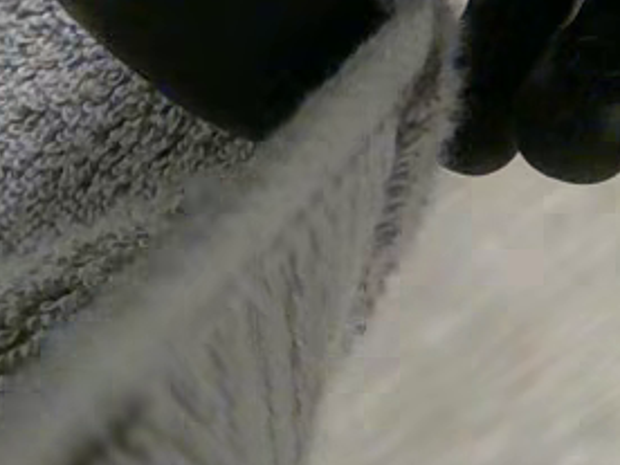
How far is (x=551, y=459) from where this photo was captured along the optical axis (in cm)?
47.7

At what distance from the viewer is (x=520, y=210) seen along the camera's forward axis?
0.513 m

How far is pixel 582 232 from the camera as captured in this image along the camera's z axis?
19.45 inches

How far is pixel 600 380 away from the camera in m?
0.473

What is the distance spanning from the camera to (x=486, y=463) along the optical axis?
1.616ft

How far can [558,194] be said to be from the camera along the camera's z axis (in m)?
0.505

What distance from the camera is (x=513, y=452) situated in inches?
19.18

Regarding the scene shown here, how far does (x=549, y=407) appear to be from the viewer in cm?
48.3
